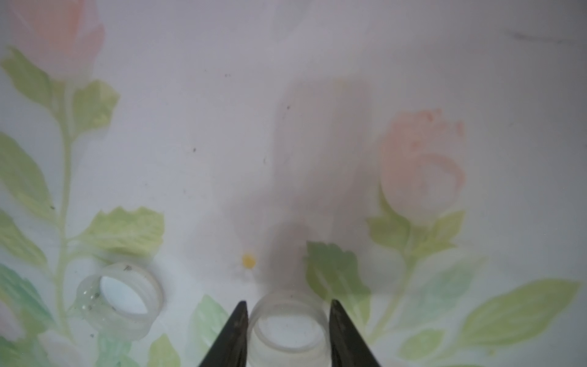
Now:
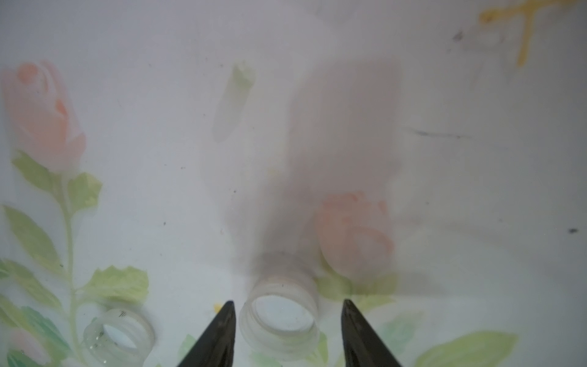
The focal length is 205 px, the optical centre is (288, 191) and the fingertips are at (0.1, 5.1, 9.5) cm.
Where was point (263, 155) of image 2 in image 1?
[329, 59]
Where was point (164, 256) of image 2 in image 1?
[188, 193]
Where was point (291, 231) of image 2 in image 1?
[348, 160]
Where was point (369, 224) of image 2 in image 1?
[441, 151]
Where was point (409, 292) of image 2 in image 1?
[473, 235]
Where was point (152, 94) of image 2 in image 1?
out of view
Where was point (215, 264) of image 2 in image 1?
[251, 203]
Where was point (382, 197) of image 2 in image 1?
[461, 117]
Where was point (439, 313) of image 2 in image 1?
[501, 259]
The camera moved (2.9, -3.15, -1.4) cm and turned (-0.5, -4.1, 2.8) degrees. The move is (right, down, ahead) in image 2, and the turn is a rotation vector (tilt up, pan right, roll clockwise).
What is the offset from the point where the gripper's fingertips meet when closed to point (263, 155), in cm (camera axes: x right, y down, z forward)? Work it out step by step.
In image 1: (329, 59)
Lens distortion: small
Without the rotation = (329, 59) rotated by (0.5, 4.1, -2.8) degrees = (338, 52)
Parallax in y = 52 - 155 = -103 px
Pixels from centre = 52 - 191 = -139 px
Depth = (focal length * move down - pixels from centre * move ahead) / parallax = (205 * (-3.15) - (-139) * (-1.4)) / (-103) = (-645.75 - 194.6) / (-103) = -840.35 / (-103) = 8.2 cm
Right of the camera = (x - centre x) * depth / focal length = (263 - 288) * 8.2 / 205 = -1.0 cm
Down from the camera = (y - centre y) * depth / focal length = (155 - 191) * 8.2 / 205 = -1.4 cm
From the fingertips = (right, down, depth) - fingertips = (-1.0, -1.4, 8.2) - (0.1, 5.1, 9.5) = (-1.1, -6.5, -1.3) cm
Between the fingers? no
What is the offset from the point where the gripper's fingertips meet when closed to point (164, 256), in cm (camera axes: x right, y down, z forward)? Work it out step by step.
In image 1: (188, 193)
Lens distortion: small
Without the rotation = (188, 193) rotated by (0.5, 4.1, -2.8) degrees = (206, 196)
Parallax in y = 196 - 256 = -60 px
Pixels from centre = 196 - 191 = 5 px
Depth = (focal length * move down - pixels from centre * move ahead) / parallax = (205 * (-3.15) - 5 * (-1.4)) / (-60) = (-645.75 - (-7)) / (-60) = -638.75 / (-60) = 10.6 cm
Right of the camera ≈ -6.3 cm
Down from the camera ≈ 3.1 cm
From the fingertips = (right, down, depth) - fingertips = (-6.3, 3.1, 10.6) - (0.1, 5.1, 9.5) = (-6.4, -2.0, 1.1) cm
Between the fingers? no
